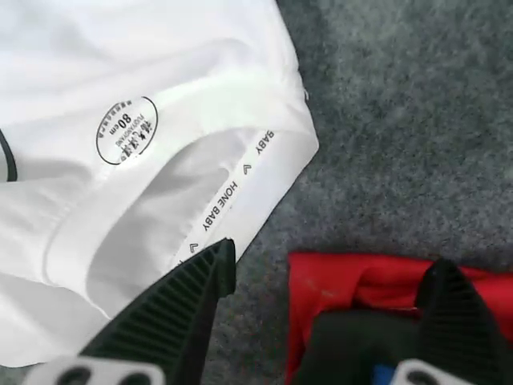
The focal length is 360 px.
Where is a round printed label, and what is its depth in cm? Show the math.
Pixel: (127, 131)
Edge pixels: (96, 144), (157, 114)
Span in the image = √((157 - 96)² + (144 - 114)²) = 68 px
Actual span ≈ 3.2 cm
Depth = focal length × actual span / span in the image = 360 × 3.2 / 68 = 16.9 cm
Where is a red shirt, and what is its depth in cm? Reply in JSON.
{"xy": [353, 281], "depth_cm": 17.5}
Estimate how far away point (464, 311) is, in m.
0.091
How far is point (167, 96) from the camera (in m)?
0.160
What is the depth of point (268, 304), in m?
0.204
